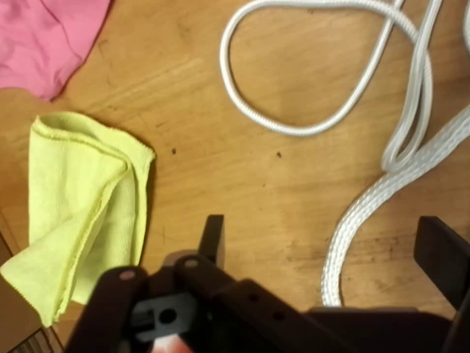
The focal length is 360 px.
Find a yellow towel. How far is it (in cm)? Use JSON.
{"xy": [89, 161], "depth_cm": 31.4}
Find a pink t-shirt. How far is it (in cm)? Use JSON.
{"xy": [15, 43], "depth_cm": 31.1}
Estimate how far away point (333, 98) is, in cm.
23.8
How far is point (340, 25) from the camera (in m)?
0.22
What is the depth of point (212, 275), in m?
0.11
